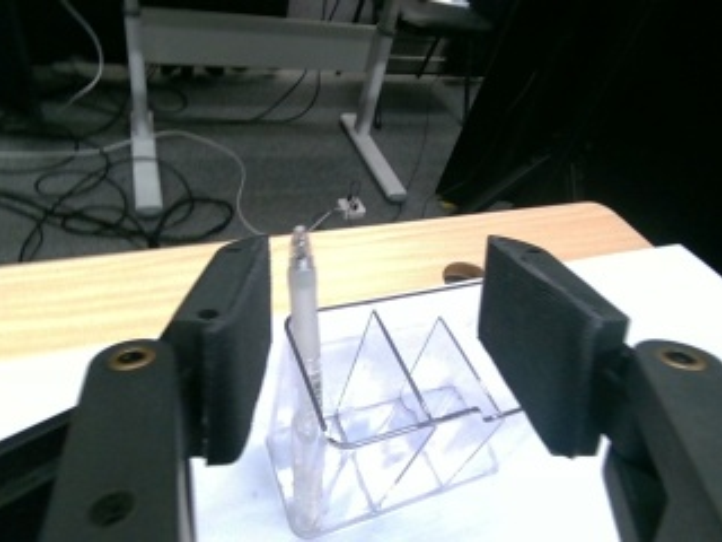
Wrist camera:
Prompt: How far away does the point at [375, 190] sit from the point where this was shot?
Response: 5.1 feet

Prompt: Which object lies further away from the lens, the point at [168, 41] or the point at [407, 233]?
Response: the point at [168, 41]

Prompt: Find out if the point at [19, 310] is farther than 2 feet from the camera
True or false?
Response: false

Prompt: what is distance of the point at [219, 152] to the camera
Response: 4.9 feet

